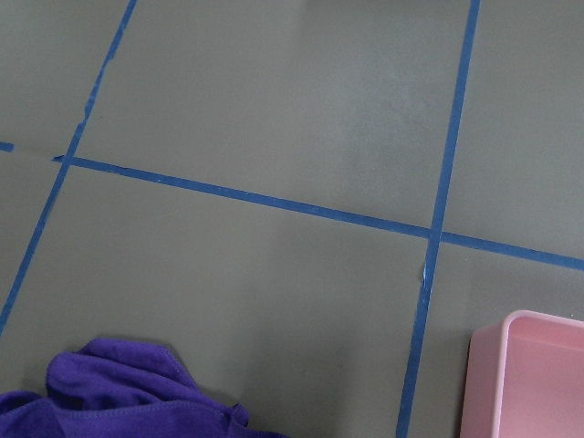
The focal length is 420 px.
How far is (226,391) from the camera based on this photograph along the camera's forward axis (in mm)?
394

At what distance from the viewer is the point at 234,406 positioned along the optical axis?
386 mm

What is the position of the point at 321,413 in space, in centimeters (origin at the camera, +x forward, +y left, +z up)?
(38.0, -2.7, -17.8)

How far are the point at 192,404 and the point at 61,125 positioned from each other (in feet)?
1.138

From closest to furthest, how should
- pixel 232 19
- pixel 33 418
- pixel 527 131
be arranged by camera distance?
pixel 33 418
pixel 527 131
pixel 232 19

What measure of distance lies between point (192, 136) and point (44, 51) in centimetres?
23.5

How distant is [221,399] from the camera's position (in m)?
0.392

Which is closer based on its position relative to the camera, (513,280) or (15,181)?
(513,280)

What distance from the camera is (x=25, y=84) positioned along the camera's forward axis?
1.674ft

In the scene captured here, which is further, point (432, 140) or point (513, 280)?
point (432, 140)

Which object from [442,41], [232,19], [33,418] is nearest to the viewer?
[33,418]

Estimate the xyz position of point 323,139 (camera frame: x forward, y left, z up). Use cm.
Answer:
(45.1, -3.3, 8.4)

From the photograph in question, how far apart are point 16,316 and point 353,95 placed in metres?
0.424

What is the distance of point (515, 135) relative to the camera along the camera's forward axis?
430mm

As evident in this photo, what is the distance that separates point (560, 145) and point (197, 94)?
38.9 cm

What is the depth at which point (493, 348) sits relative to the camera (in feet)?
0.991

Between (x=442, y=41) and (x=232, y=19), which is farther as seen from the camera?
(x=232, y=19)

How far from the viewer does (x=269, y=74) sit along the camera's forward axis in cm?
47.8

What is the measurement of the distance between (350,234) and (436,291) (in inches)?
3.83

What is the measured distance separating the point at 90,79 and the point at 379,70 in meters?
0.338

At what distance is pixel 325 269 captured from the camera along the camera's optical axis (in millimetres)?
414

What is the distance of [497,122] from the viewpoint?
0.435 m

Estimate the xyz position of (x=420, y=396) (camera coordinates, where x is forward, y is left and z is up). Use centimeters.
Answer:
(37.5, -11.4, -16.0)
